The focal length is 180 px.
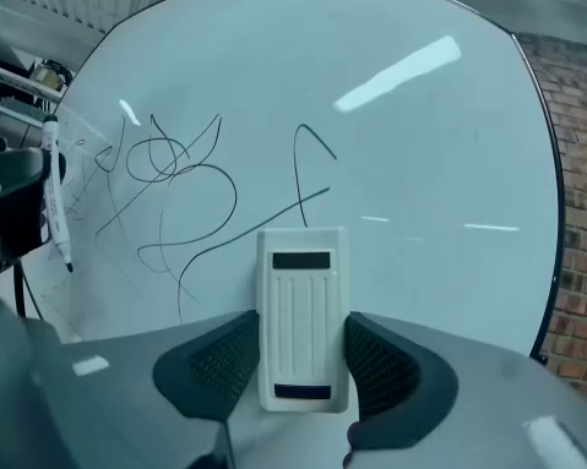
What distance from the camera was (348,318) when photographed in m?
0.091

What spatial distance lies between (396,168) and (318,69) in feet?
0.410

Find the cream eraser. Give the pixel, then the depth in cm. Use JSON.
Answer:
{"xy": [303, 316], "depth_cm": 9.4}

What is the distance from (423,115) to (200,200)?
216 millimetres

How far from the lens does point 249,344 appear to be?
0.085 m

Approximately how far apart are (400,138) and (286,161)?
9.9 cm

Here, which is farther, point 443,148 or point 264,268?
point 443,148

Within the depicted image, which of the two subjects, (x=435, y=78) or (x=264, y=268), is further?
(x=435, y=78)

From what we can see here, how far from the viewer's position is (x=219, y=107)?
0.152 m

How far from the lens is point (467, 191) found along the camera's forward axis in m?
0.120

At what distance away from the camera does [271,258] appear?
101mm

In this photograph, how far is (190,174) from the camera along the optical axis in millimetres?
153

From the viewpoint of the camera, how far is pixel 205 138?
0.153 meters

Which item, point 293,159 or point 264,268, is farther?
point 293,159

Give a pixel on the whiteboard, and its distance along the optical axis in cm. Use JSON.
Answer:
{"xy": [431, 146], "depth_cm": 12.6}

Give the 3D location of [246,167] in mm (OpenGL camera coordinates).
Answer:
(-39, 55, -146)

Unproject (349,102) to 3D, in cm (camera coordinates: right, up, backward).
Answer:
(4.9, 11.7, -13.7)

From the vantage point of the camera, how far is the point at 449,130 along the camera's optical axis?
0.123 metres

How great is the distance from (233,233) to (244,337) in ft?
0.276
